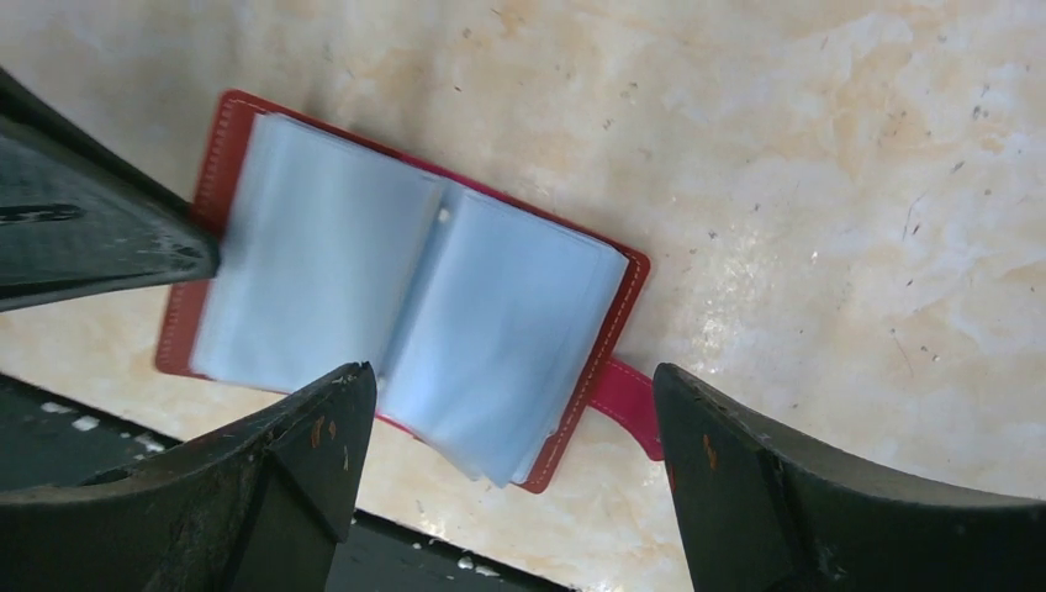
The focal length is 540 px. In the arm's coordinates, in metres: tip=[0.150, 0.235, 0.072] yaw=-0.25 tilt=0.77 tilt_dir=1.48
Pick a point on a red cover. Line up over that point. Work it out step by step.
Red cover: at (241, 105)
Going straight down, the gripper lands at: (531, 341)
Error right in the image ≈ -0.087 m
Error up in the image ≈ 0.078 m
Image right, in the arm's axes = (cos(yaw), sin(yaw)) = (cos(-0.25), sin(-0.25)) = (0.969, -0.247)
Image up, in the arm's axes = (-sin(yaw), cos(yaw)) = (0.247, 0.969)
Move = error right × image right + error up × image up = -0.087 × (0.969, -0.247) + 0.078 × (0.247, 0.969) = (-0.065, 0.097) m
Goal = tip + move = (0.150, 0.235) + (-0.065, 0.097) = (0.085, 0.332) m
Length of the move = √((-0.065)² + 0.097²) = 0.117 m
Lined up before the move (within 0.02 m)? 0.117 ≥ 0.02, so no
